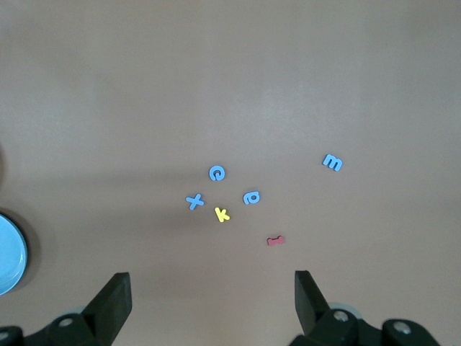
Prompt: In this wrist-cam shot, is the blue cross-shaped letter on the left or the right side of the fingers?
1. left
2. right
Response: 1. left

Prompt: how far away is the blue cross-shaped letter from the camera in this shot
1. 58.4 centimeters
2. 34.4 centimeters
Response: 1. 58.4 centimeters

